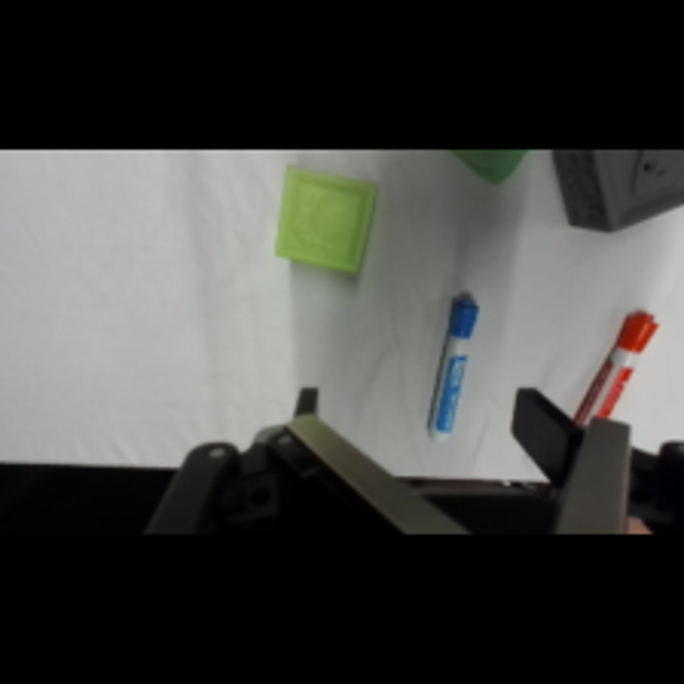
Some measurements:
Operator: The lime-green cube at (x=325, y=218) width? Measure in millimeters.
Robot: ~53 mm
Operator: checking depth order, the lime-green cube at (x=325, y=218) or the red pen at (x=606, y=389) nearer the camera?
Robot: the lime-green cube
